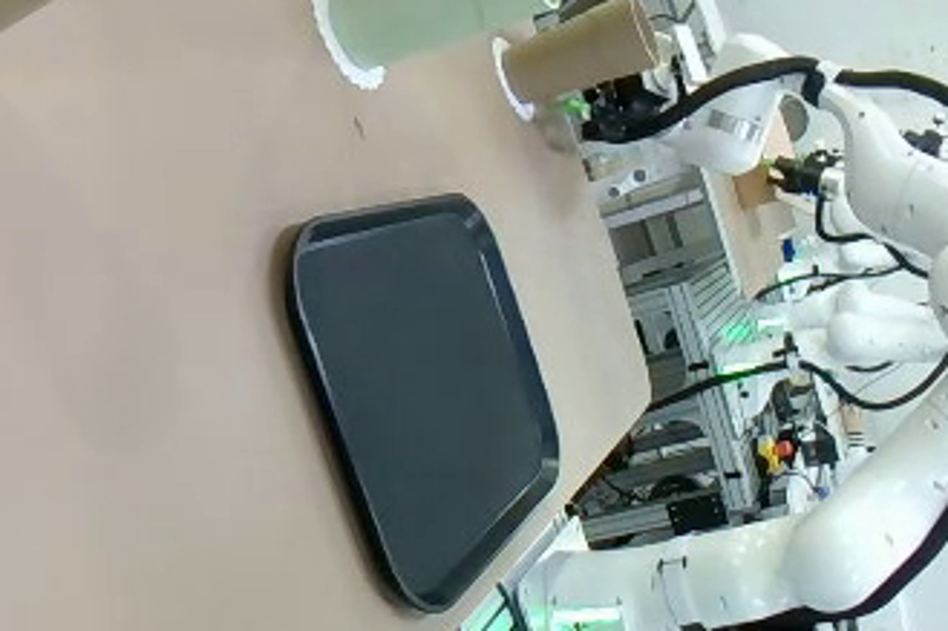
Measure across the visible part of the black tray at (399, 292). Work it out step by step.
True size: about 26.5 cm
Opposite edges: (370, 211), (487, 560)
Size in the image = sqrt((487 - 370)^2 + (560 - 211)^2) = 368 px
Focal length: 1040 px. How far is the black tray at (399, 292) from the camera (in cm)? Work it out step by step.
Depth = focal length * true size / size in the image = 1040 * 26.5 / 368 = 74.9 cm
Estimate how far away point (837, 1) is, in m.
4.586
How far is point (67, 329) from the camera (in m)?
0.441
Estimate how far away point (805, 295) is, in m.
2.886
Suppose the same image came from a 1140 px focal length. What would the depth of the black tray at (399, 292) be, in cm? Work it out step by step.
Depth = focal length * true size / size in the image = 1140 * 26.5 / 368 = 82.1 cm
